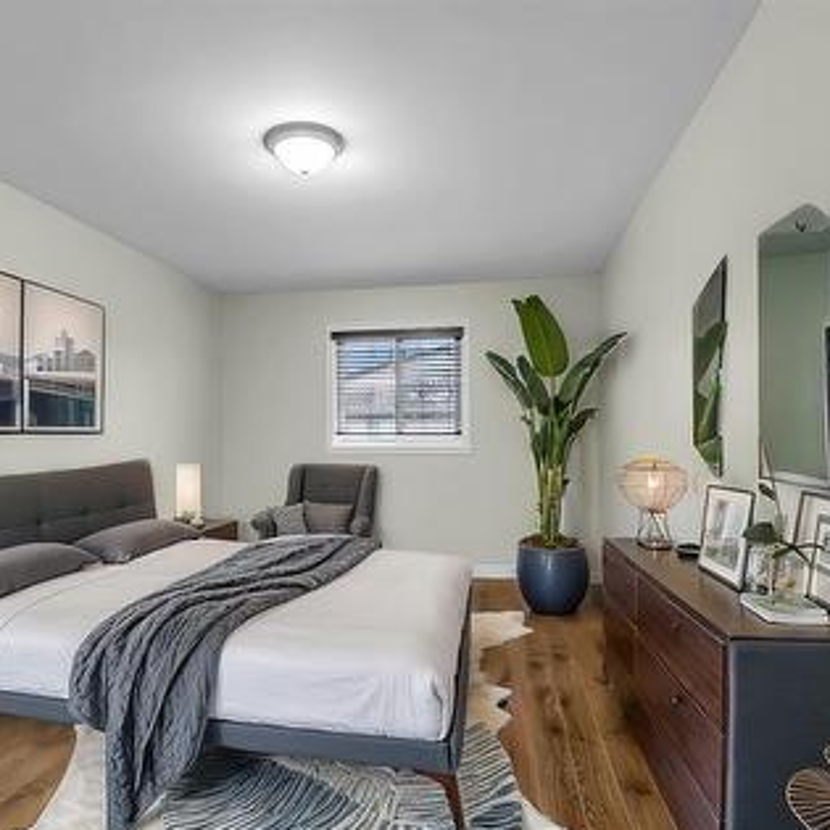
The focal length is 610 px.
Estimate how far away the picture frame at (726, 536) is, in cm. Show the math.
Edge pixels: (736, 487), (724, 583)
Real size ≈ 33.4 cm
Size in the image = √((736 - 724)² + (583 - 487)²) = 97 px
Depth = focal length · real size / size in the image = 610 · 33.4 / 97 = 210.0 cm
